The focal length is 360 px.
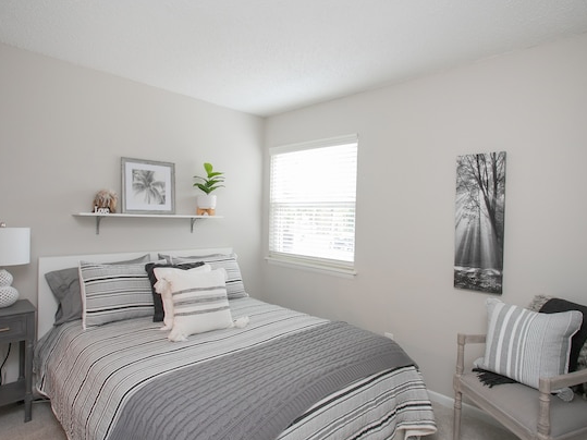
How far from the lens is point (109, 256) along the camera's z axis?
3.01 metres

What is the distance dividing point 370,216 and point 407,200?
0.38 meters

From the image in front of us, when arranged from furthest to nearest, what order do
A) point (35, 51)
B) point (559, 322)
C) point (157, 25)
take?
point (35, 51)
point (157, 25)
point (559, 322)

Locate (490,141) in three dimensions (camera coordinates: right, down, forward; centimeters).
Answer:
(138, -55, 246)

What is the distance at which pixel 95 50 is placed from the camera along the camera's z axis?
256cm

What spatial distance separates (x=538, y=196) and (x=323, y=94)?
194 centimetres

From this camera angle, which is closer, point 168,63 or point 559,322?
point 559,322

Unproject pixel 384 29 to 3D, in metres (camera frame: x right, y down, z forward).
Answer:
(0.55, -1.14, 2.13)

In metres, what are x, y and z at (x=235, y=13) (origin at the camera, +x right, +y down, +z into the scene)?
(-0.32, -1.16, 2.02)

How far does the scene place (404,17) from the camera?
1993 millimetres

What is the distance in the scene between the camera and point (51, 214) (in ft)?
9.01

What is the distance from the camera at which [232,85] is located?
123 inches

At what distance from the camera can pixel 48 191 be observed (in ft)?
8.96

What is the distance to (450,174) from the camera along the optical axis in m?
2.64

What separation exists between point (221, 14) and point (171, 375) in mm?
1935

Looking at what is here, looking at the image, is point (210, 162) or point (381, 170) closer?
point (381, 170)

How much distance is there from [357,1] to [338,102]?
1.54 m

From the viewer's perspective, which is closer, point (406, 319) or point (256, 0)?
point (256, 0)

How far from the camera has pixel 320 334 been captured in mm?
2285

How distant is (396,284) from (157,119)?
8.43 feet

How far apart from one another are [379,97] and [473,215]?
1289mm

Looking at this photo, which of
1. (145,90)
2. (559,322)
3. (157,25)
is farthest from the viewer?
(145,90)

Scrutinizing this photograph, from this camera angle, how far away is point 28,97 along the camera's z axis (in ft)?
8.63
